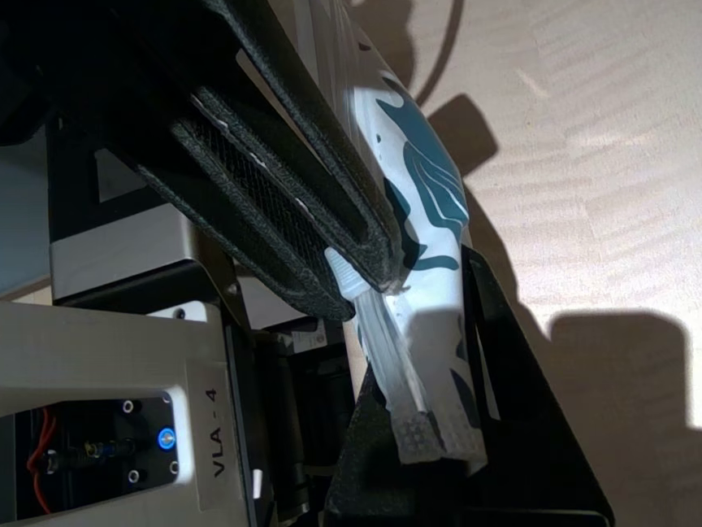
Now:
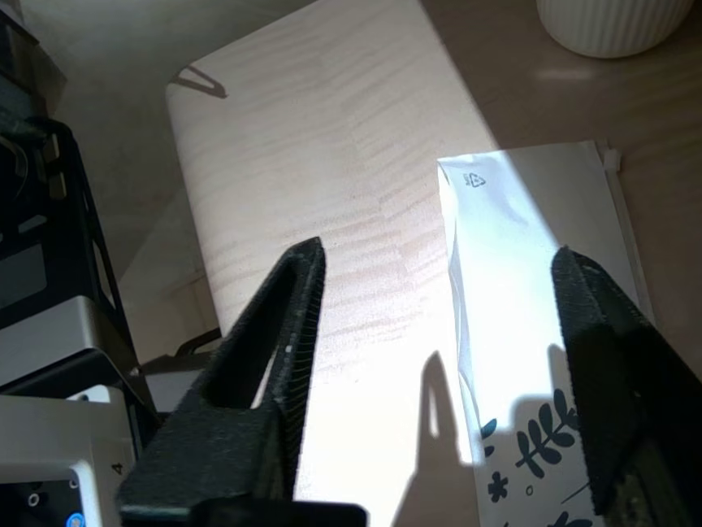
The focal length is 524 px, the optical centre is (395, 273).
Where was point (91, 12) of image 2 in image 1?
out of view
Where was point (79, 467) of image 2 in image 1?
[173, 390]
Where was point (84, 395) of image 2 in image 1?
[180, 310]
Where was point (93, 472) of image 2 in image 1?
[187, 395]
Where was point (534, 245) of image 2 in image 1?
out of view
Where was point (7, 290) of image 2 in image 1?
[109, 183]
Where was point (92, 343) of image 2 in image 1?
[191, 254]
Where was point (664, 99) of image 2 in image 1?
out of view
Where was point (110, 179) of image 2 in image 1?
hidden
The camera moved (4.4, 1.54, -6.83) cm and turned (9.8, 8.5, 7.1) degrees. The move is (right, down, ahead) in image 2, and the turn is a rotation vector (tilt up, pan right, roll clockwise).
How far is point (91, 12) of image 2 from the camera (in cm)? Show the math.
In image 1: out of view, so can't triangulate
Depth by eye ≈ 169.8 cm
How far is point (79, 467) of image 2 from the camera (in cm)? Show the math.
In image 1: (173, 390)
Lens distortion: small
With the camera's turn undone = (173, 390) rotated by (-9.8, -8.5, -7.1) degrees = (82, 539)
Shift in y = 539 − 467 = 72 px
Pixels from centre = 539 − 273 = 266 px
Depth = (focal length × move down − pixels from centre × move ahead) / shift = (524 × 1.54 − 266 × (-6.83)) / 72 = (806.96 − (-1816.78)) / 72 = 2623.74 / 72 = 36.4 cm
